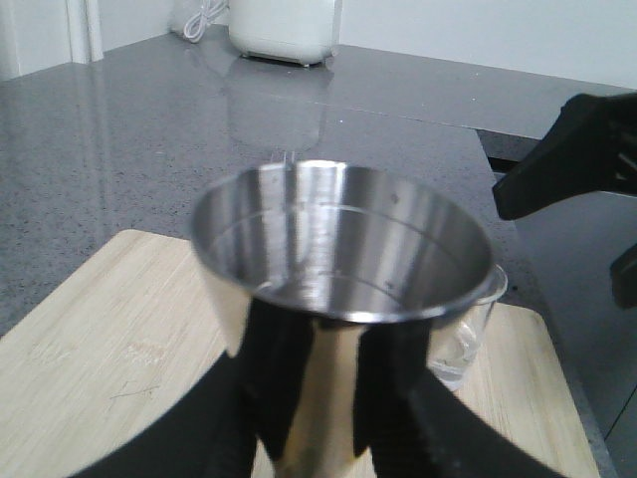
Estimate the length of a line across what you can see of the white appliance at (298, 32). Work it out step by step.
Physical size ~ 21.1 cm
Edge pixels: (229, 32), (338, 32)
Size in the image = 338 - 229 = 109 px
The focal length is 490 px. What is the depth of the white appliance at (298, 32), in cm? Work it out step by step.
Distance = focal length * physical size / size in the image = 490 * 21.1 / 109 = 94.9 cm
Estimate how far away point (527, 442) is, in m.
0.220
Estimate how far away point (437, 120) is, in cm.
73.8
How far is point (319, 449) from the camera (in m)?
0.084
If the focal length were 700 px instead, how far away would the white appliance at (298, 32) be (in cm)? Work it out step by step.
Distance = focal length * physical size / size in the image = 700 * 21.1 / 109 = 135.5 cm
